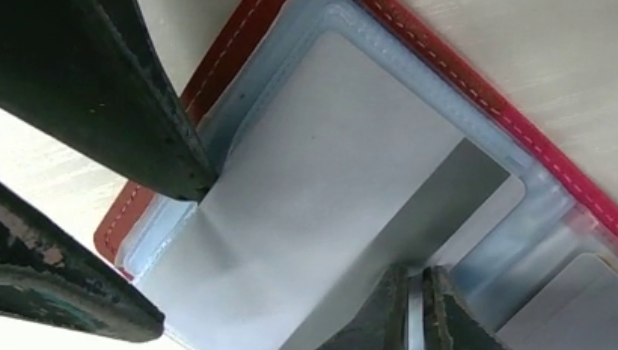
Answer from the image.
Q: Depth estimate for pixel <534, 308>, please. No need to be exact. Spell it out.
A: Five inches
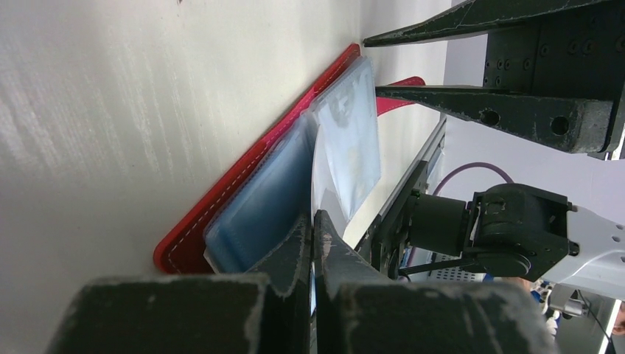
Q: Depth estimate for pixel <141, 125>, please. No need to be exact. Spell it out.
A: Three inches
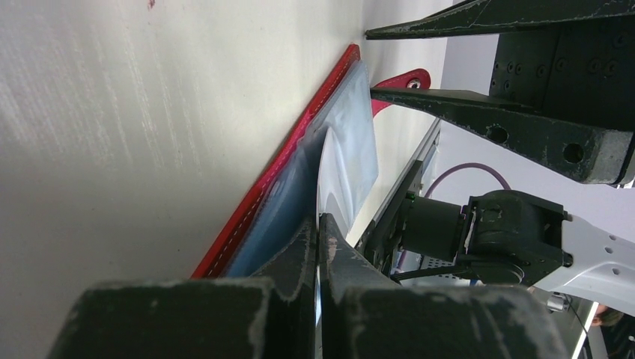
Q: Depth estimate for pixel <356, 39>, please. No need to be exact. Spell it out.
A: Seven inches
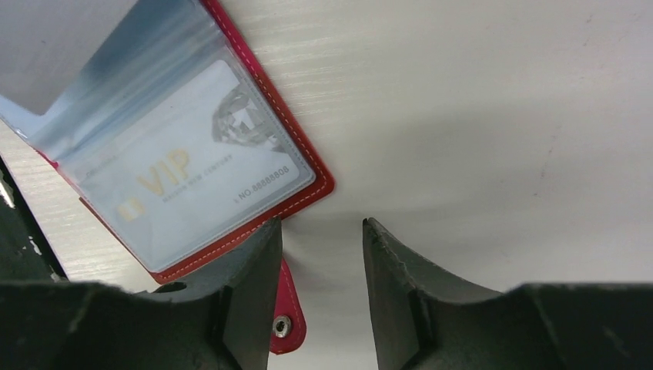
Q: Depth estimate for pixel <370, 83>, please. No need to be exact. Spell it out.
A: Five inches
